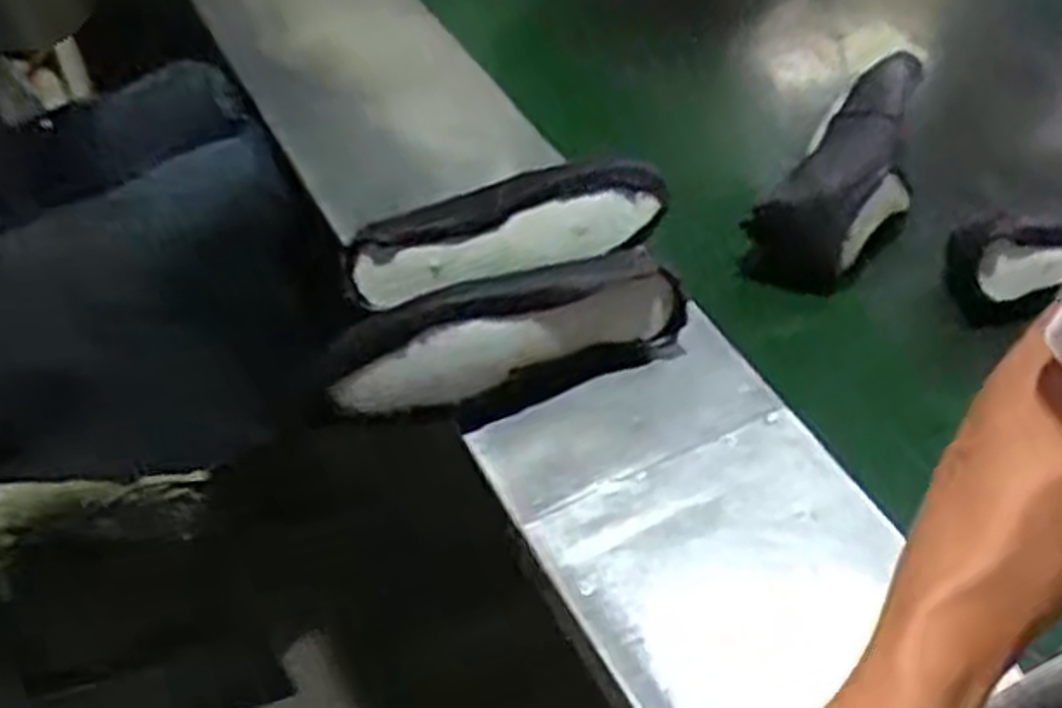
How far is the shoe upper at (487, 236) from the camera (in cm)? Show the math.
Endpoints: (346, 270), (667, 190)
True span ≈ 26.4 cm
Span in pixels = √((667 − 346)² + (270 − 190)²) = 331 px
Focal length ≈ 1100 px
Depth = focal length × true span / span in pixels = 1100 × 26.4 / 331 = 87.7 cm
